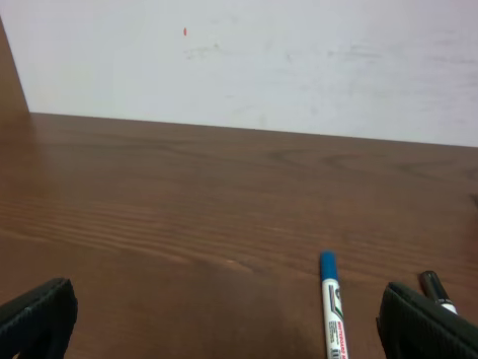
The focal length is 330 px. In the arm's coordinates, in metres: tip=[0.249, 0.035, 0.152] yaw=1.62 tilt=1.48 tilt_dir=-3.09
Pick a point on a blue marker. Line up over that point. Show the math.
Blue marker: pixel (330, 301)
Going straight down, the gripper lands: below the image
Offset right in the image ≈ 0.090 m
Offset up in the image ≈ 0.119 m
Image right, in the arm's axes = (cos(yaw), sin(yaw)) = (cos(1.62), sin(1.62)) = (-0.049, 0.999)
Image up, in the arm's axes = (-sin(yaw), cos(yaw)) = (-0.999, -0.049)
Move = offset right × image right + offset up × image up = 0.090 × (-0.049, 0.999) + 0.119 × (-0.999, -0.049) = (-0.123, 0.084) m
Target = tip + move = (0.249, 0.035) + (-0.123, 0.084) = (0.126, 0.119) m
Length of the move = √((-0.123)² + 0.084²) = 0.149 m
Lined up to begin with (within 0.02 m)? 0.149 ≥ 0.02, so no
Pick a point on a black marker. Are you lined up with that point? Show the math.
Black marker: pixel (434, 290)
Going straight down, the gripper lands: below the image
Offset right in the image ≈ 0.189 m
Offset up in the image ≈ 0.135 m
Image right, in the arm's axes = (cos(yaw), sin(yaw)) = (cos(1.62), sin(1.62)) = (-0.049, 0.999)
Image up, in the arm's axes = (-sin(yaw), cos(yaw)) = (-0.999, -0.049)
Move = offset right × image right + offset up × image up = 0.189 × (-0.049, 0.999) + 0.135 × (-0.999, -0.049) = (-0.144, 0.182) m
Target = tip + move = (0.249, 0.035) + (-0.144, 0.182) = (0.105, 0.217) m
Length of the move = √((-0.144)² + 0.182²) = 0.232 m
Lined up (within 0.02 m)? 0.232 ≥ 0.02, so no
